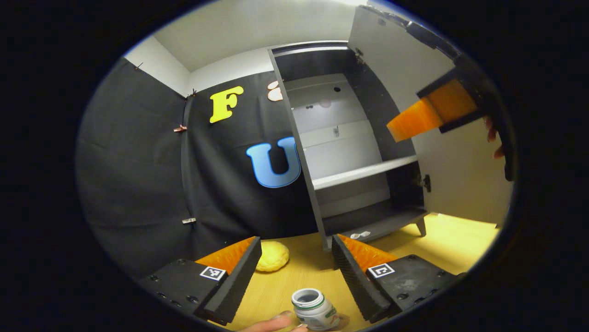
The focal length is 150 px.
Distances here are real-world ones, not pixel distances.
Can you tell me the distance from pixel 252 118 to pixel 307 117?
418mm

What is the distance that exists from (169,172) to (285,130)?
2.741ft

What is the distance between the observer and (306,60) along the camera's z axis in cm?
52.3

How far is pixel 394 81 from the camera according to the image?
0.317m

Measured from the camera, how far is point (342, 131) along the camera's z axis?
0.671m

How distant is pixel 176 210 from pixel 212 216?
253mm

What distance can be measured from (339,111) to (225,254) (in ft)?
2.528

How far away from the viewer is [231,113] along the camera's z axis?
0.917 metres

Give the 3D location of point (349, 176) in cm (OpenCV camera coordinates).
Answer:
(14.5, 3.1, 36.7)

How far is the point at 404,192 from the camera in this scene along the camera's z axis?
1.532 ft

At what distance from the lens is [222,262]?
81 mm

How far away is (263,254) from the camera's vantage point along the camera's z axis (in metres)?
0.435

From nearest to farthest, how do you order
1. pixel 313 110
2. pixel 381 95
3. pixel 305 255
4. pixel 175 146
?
pixel 381 95, pixel 305 255, pixel 313 110, pixel 175 146

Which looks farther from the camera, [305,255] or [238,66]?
[238,66]

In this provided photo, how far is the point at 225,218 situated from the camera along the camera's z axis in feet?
2.679

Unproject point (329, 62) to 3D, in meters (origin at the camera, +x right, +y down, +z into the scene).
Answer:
(0.178, -0.590, 0.556)

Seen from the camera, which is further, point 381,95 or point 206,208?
point 206,208
